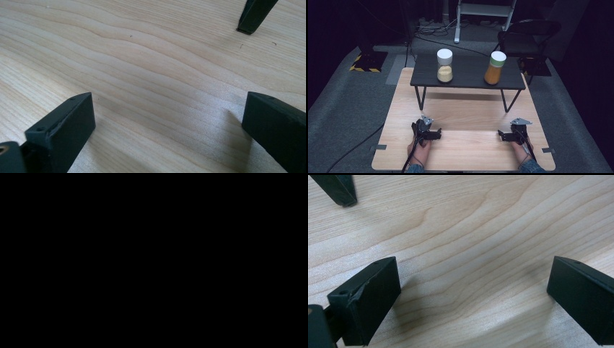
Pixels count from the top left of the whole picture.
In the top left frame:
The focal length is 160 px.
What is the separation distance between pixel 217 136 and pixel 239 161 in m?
0.02

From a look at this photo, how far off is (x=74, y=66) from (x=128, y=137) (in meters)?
0.09

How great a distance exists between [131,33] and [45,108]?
113mm

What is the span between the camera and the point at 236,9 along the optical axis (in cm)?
19.4

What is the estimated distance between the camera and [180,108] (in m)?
0.14

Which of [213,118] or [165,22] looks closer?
[213,118]

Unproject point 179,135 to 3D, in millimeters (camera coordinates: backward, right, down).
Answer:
(-129, 22, 41)

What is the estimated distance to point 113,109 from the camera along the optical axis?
14.0 centimetres

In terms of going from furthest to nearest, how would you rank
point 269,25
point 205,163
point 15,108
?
point 269,25, point 15,108, point 205,163

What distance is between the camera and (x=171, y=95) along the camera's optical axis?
0.469ft

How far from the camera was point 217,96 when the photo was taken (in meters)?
0.14

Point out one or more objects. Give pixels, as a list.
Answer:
- shelf leg (255, 17)

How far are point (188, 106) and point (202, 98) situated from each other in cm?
1.4

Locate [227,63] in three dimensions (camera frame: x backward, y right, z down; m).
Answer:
(-0.152, 0.072, -0.022)

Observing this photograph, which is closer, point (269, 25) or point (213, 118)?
point (213, 118)

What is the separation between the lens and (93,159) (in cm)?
10.0

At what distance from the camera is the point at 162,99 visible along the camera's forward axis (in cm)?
14.2

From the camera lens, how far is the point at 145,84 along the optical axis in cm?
14.9
